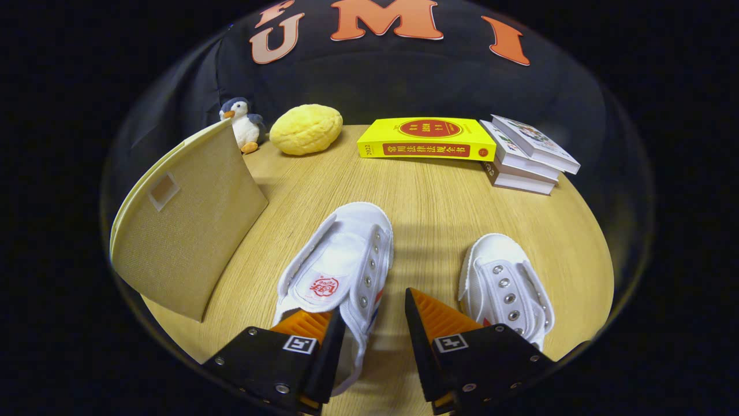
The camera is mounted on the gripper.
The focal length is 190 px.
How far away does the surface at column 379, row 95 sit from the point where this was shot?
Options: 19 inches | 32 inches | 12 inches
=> 19 inches
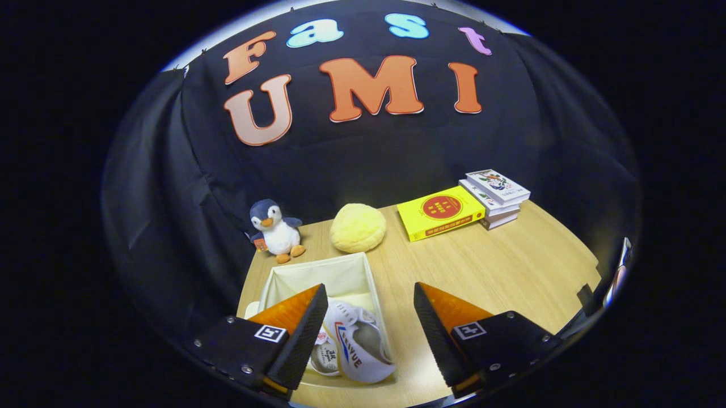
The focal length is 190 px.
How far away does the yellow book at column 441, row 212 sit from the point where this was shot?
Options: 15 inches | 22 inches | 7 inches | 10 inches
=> 22 inches
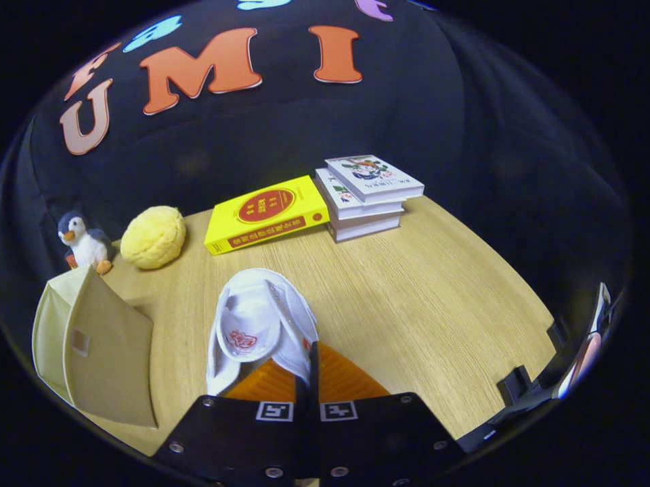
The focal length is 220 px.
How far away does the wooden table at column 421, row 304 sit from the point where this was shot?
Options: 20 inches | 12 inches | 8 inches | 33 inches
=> 12 inches
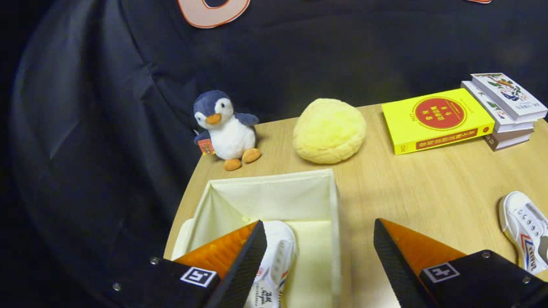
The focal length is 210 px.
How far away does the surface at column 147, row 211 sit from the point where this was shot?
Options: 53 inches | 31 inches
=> 31 inches
